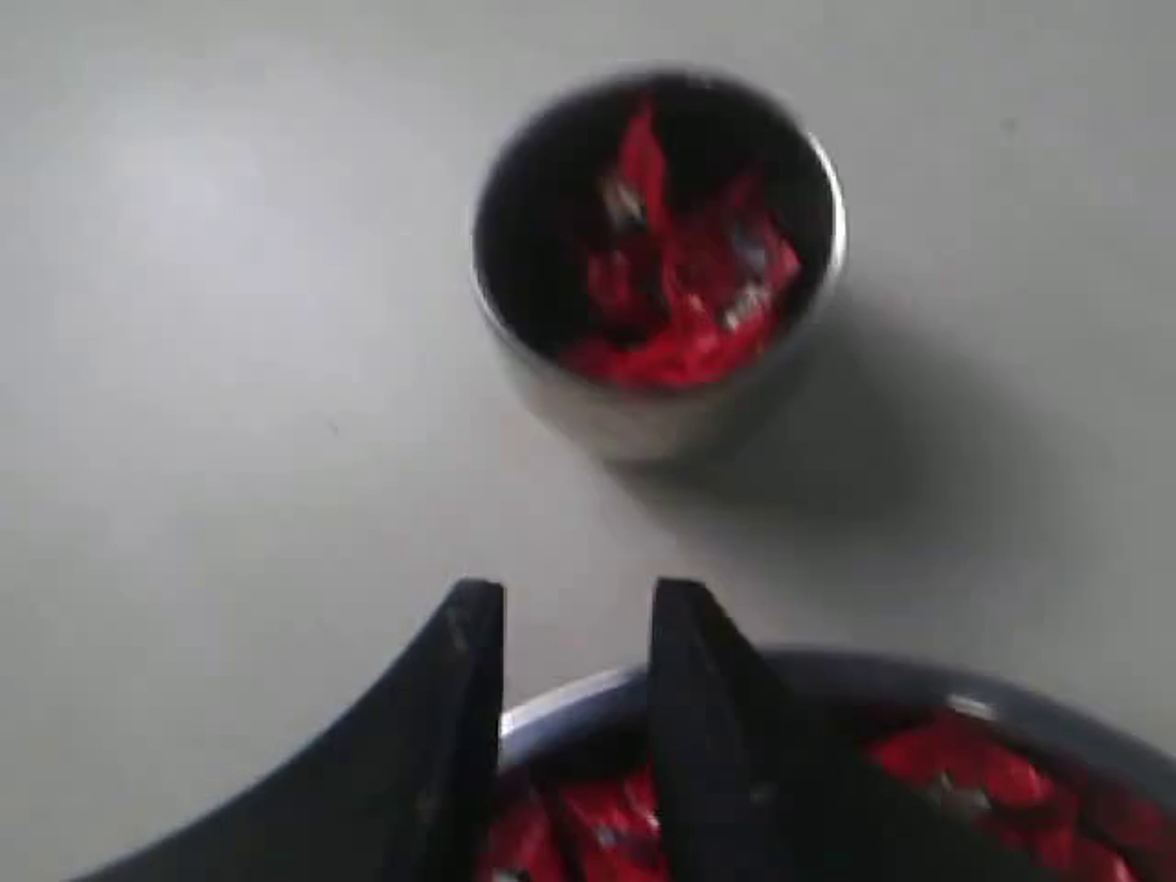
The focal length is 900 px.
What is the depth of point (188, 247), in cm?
24.5
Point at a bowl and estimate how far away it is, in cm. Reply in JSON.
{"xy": [721, 129], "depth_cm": 16.9}
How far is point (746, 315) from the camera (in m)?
0.17
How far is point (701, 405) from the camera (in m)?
0.16
